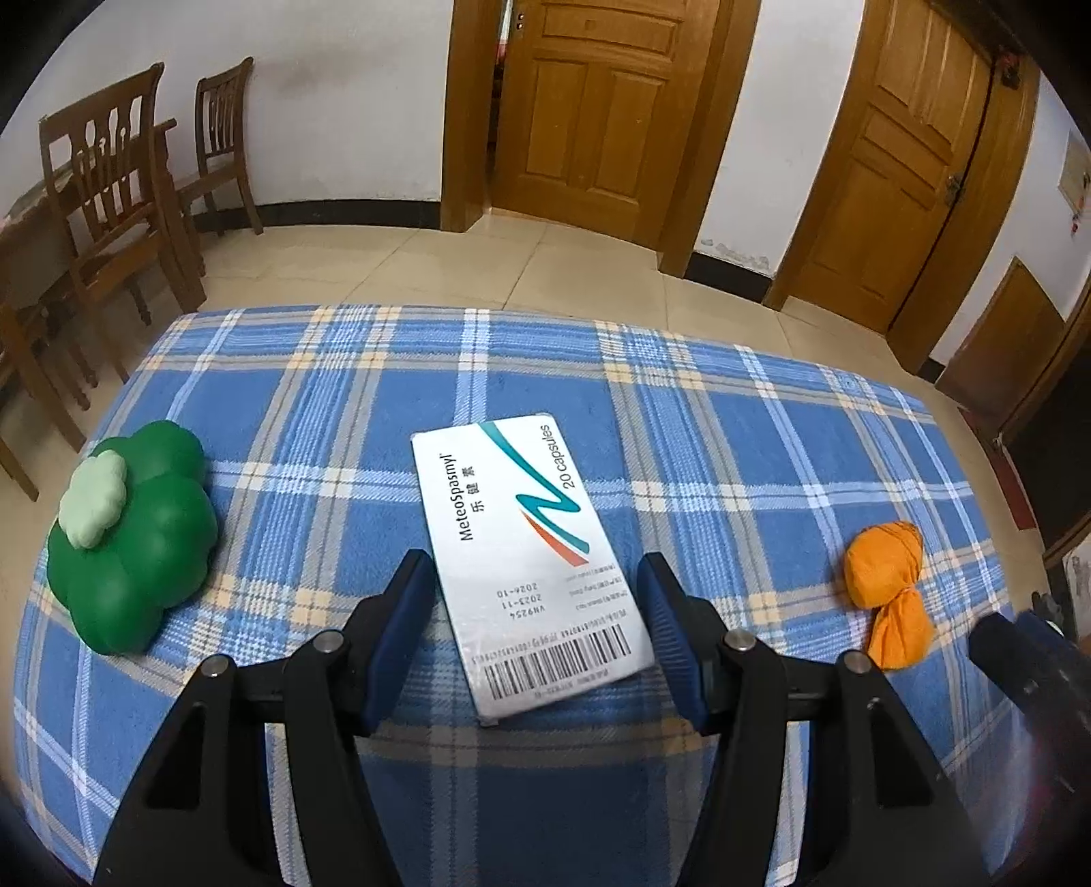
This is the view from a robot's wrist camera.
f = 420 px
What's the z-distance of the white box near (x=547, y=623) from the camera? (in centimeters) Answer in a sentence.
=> The white box near (x=547, y=623) lies at roughly 10.1 cm from the camera.
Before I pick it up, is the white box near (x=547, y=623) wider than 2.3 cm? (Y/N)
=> Y
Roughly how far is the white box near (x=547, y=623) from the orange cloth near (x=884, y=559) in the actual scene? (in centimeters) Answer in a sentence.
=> The 3D distance between the white box near (x=547, y=623) and the orange cloth near (x=884, y=559) comes to 13.0 cm.
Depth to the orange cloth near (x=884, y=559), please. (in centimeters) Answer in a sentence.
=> The estimated depth of the orange cloth near (x=884, y=559) from the camera is 11.6 cm.
